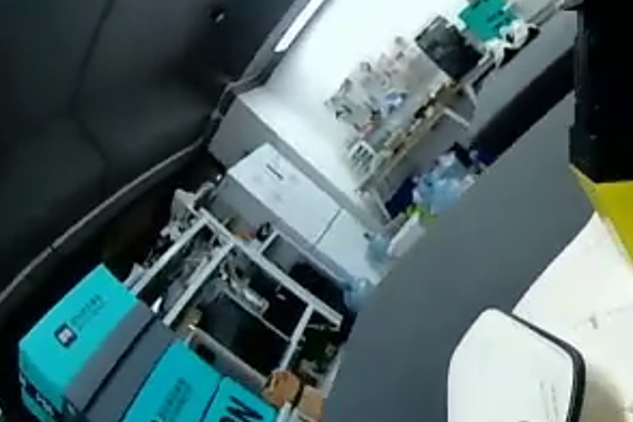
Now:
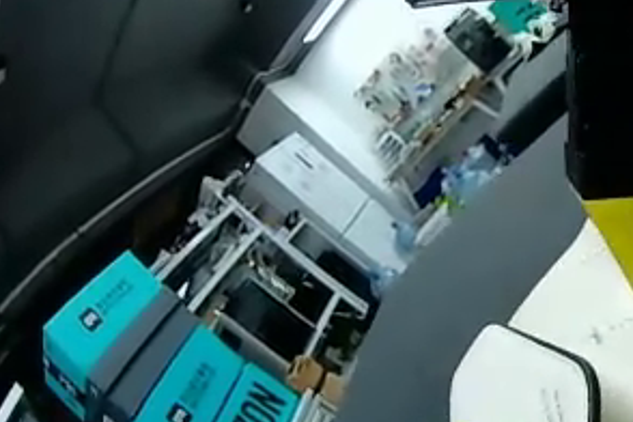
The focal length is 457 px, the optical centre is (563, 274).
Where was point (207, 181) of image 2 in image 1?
[179, 194]
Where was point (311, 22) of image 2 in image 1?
[282, 31]
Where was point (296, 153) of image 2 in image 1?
[267, 164]
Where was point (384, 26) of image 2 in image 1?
[353, 37]
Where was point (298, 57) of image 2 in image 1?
[269, 66]
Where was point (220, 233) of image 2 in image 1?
[192, 246]
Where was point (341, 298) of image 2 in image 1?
[314, 310]
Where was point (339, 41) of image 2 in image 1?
[309, 51]
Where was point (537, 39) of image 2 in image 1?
[509, 46]
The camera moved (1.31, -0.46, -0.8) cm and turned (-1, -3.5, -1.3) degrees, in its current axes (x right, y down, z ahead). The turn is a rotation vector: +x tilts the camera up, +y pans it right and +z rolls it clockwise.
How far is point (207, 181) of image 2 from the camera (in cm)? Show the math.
Match in image 1: (179, 194)
Lens distortion: too large to triangulate
Depth by eye ≈ 297.0 cm
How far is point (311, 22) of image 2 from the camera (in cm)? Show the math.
Match in image 1: (282, 31)
Lens distortion: too large to triangulate
Depth by eye ≈ 369.2 cm
